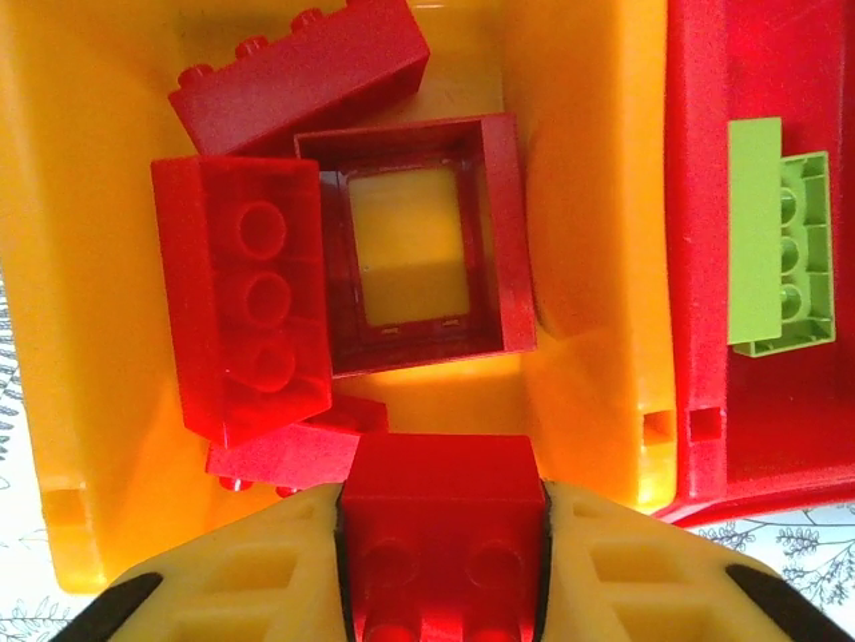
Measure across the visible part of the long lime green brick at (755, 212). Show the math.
Actual size ≈ 6.3 cm
Opposite edges: (755, 119), (755, 341)
Size in pixels = 341 - 119 = 222 px
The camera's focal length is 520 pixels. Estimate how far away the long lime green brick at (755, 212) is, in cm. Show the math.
Depth = focal length * actual size / size in pixels = 520 * 6.3 / 222 = 14.8 cm
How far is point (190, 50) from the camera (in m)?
0.149
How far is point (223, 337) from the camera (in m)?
0.116
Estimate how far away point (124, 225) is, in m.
0.107
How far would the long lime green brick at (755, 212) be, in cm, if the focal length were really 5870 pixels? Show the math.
Depth = focal length * actual size / size in pixels = 5870 * 6.3 / 222 = 166.6 cm
